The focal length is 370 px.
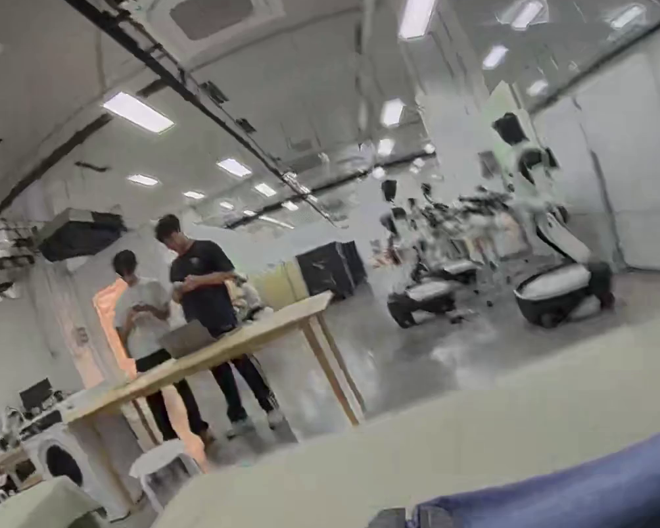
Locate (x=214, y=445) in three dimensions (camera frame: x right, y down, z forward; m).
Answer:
(-0.979, 1.374, 2.678)

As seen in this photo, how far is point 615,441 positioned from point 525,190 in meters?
2.154

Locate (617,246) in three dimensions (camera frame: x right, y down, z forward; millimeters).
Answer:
(2592, -296, 2762)

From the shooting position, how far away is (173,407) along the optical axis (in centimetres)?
297.3

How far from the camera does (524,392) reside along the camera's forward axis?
772mm

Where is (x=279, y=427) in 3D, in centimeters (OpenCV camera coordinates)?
(-40.7, 115.7, 254.2)

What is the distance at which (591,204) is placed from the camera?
3025 millimetres

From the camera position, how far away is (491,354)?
2.276m

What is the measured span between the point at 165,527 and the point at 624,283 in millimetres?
3391

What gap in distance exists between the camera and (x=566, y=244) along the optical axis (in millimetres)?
2255

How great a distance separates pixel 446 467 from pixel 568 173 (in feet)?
12.117

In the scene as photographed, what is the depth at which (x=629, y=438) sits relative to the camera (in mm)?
439

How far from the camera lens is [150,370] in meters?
2.471

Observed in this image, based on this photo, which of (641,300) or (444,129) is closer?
(641,300)

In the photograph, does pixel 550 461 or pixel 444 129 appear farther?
pixel 444 129

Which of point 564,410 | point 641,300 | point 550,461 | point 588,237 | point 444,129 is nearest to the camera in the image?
point 550,461

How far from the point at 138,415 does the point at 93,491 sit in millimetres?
671

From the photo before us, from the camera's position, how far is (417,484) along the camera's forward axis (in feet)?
1.978

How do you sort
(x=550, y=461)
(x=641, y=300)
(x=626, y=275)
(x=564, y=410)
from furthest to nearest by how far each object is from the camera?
(x=626, y=275)
(x=641, y=300)
(x=564, y=410)
(x=550, y=461)

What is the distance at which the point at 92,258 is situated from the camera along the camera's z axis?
6.701 m

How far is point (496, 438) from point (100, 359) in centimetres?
796.6

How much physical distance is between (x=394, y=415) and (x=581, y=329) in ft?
5.894

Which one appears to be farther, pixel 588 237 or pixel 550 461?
pixel 588 237
